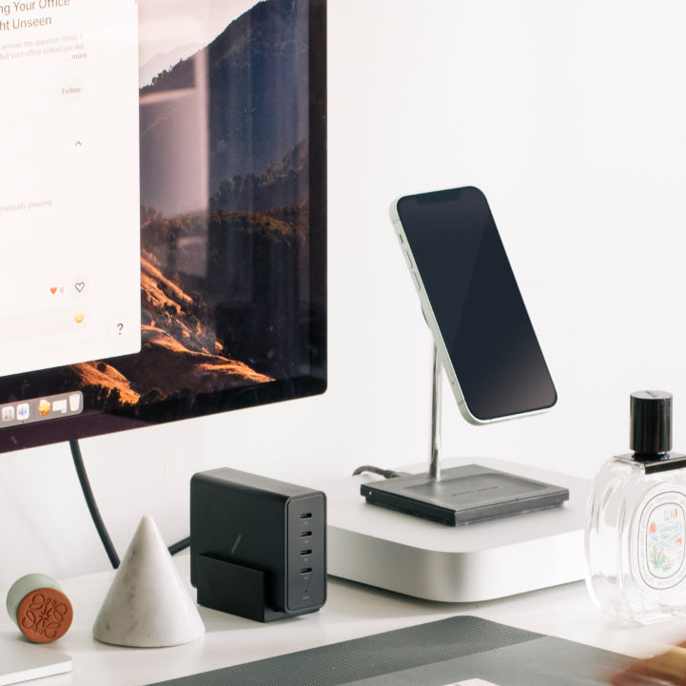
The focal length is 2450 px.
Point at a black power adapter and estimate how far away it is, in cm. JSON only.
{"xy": [257, 545], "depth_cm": 143.3}
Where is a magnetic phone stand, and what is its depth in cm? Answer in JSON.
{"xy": [460, 484], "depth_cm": 155.3}
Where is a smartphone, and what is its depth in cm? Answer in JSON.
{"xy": [473, 305], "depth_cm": 153.1}
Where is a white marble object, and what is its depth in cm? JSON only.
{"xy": [147, 597], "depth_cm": 138.7}
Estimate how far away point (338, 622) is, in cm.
142.2
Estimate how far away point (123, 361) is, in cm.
140.0
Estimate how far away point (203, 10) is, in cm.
140.4
